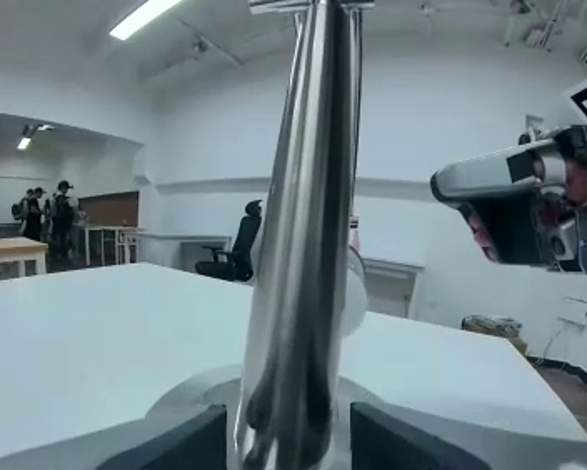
Is the camera closer to point x=79, y=372 than to point x=187, y=112? Answer: Yes
Is the camera closer to point x=284, y=70 than to point x=207, y=365? Answer: No
Is the camera closer to point x=377, y=292 than to point x=479, y=252? Answer: No
Depth reading at point x=472, y=85 in feet? A rough figure will do. Number only. Answer: 6
Next, the distance between point x=187, y=112 and point x=284, y=70. [feet] A rough figure will do. Number only. Answer: 5
Please estimate how far point x=377, y=292 lies from point x=472, y=85. [feet] A rough figure will do. Number only. Answer: 7
